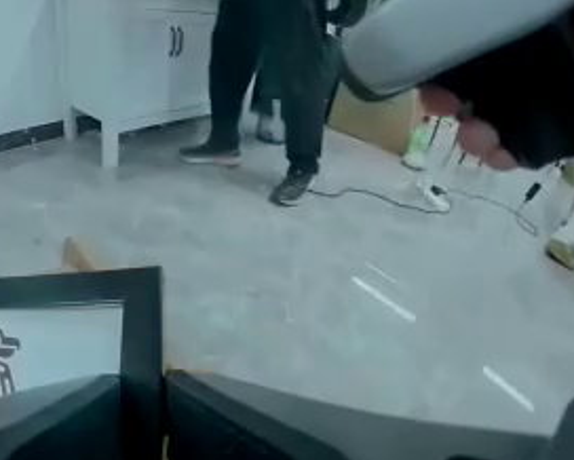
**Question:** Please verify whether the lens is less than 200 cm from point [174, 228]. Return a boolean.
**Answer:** True

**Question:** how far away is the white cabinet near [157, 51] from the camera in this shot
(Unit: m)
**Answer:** 1.108 m.

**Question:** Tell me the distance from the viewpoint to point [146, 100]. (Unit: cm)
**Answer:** 117.8 cm.

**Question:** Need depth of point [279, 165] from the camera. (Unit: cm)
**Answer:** 161.0 cm.

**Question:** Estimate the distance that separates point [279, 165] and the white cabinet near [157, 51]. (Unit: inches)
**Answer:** 30.9 in.

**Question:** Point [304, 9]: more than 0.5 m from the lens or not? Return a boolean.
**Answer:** True

